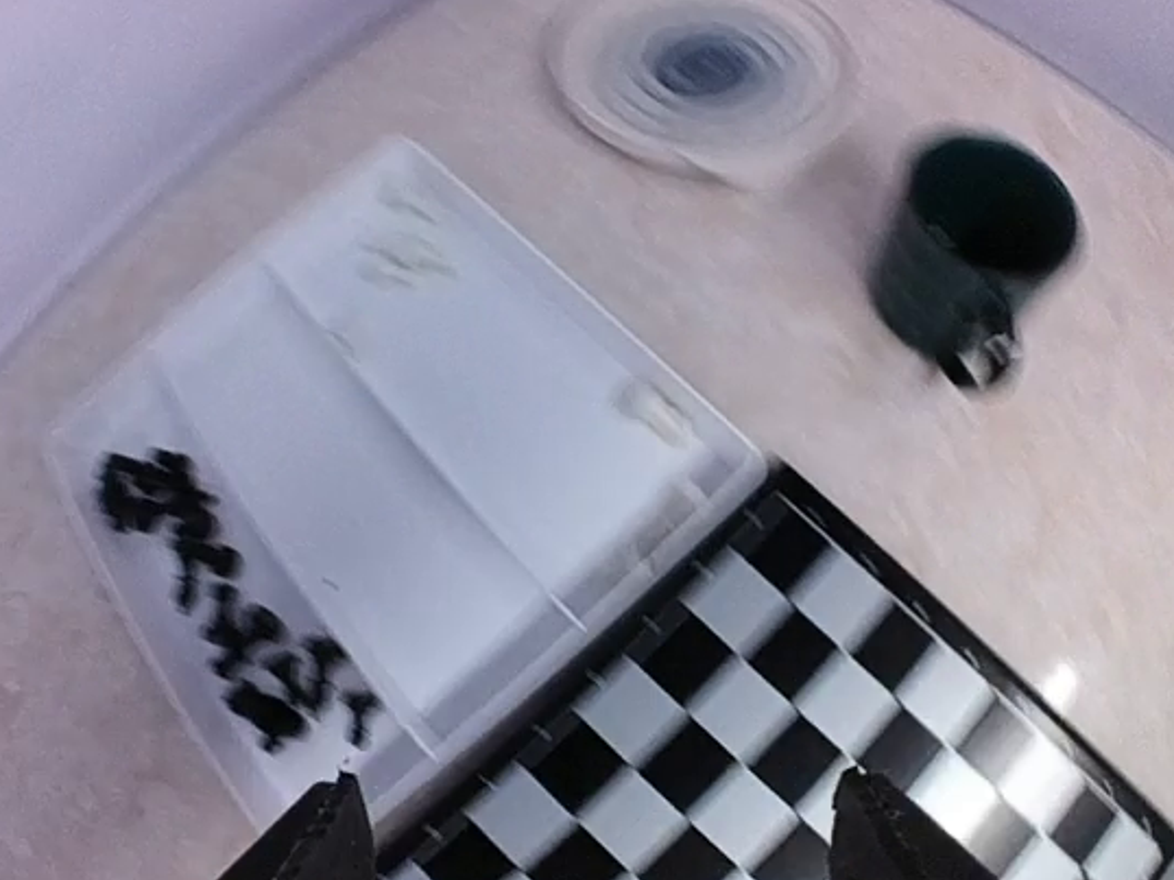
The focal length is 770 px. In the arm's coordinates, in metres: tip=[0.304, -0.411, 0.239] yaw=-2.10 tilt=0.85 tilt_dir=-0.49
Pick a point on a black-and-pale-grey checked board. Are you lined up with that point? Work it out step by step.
Black-and-pale-grey checked board: at (653, 824)
Going straight down, the gripper lands at: (626, 766)
Offset right in the image ≈ 0.010 m
Offset up in the image ≈ -0.024 m
Image right, in the arm's axes = (cos(yaw), sin(yaw)) = (cos(-2.10), sin(-2.10)) = (-0.505, -0.863)
Image up, in the arm's axes = (-sin(yaw), cos(yaw)) = (0.863, -0.505)
Move = offset right × image right + offset up × image up = 0.010 × (-0.505, -0.863) + (-0.024) × (0.863, -0.505) = (-0.026, 0.003) m
New position = tip + move = (0.304, -0.411) + (-0.026, 0.003) = (0.278, -0.408) m
Distance to move = √((-0.026)² + 0.003²) = 0.026 m
Lined up (within 0.02 m)? 0.026 ≥ 0.02, so no
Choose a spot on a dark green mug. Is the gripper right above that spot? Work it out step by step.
Dark green mug: at (983, 230)
Going straight down, the gripper lands at: (626, 766)
Offset right in the image ≈ 0.193 m
Offset up in the image ≈ 0.240 m
Image right, in the arm's axes = (cos(yaw), sin(yaw)) = (cos(-2.10), sin(-2.10)) = (-0.505, -0.863)
Image up, in the arm's axes = (-sin(yaw), cos(yaw)) = (0.863, -0.505)
Move = offset right × image right + offset up × image up = 0.193 × (-0.505, -0.863) + 0.240 × (0.863, -0.505) = (0.110, -0.288) m
New position = tip + move = (0.304, -0.411) + (0.110, -0.288) = (0.414, -0.699) m
Distance to move = √(0.110² + (-0.288)²) = 0.308 m
Lined up (within 0.02 m)? 0.308 ≥ 0.02, so no
